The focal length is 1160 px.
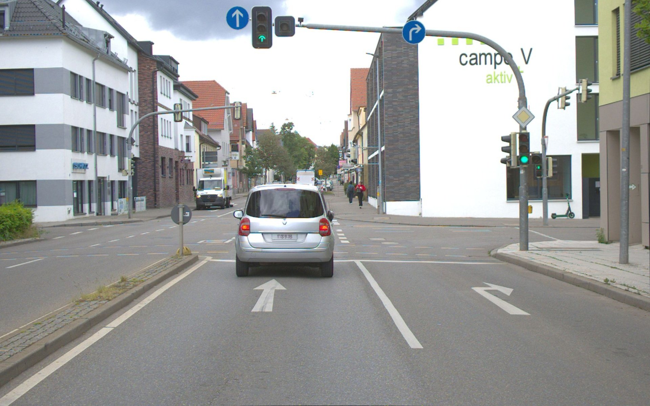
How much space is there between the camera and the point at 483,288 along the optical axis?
17.6 meters

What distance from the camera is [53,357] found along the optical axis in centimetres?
1001

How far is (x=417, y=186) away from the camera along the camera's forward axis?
58.7 metres

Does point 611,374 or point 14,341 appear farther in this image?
point 14,341

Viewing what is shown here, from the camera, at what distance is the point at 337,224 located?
18.9m

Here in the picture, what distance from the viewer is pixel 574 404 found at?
8.24m

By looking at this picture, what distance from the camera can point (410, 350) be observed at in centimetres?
1060

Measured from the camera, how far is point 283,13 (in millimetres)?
28879

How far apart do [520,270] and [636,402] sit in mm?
13472

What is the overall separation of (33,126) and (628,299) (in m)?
46.2

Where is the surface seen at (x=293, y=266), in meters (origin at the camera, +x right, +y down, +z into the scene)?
(-0.49, 1.12, 19.39)

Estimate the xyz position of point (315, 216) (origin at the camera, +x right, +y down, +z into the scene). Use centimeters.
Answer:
(-13, 28, 1873)

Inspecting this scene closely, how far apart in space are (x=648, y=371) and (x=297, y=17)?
20.4 meters

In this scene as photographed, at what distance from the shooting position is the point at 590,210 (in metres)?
58.3

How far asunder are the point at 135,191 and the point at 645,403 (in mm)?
67978

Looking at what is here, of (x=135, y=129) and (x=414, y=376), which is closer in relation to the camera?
(x=414, y=376)

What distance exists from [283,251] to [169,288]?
247cm

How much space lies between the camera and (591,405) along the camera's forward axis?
8199 millimetres

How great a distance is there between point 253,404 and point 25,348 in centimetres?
277

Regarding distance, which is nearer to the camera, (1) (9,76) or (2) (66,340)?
(2) (66,340)

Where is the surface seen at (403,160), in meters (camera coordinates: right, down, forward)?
(4.08, -1.93, 58.67)

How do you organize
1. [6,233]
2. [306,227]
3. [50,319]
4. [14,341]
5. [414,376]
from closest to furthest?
[414,376] → [14,341] → [50,319] → [306,227] → [6,233]

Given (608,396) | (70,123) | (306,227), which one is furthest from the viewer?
(70,123)
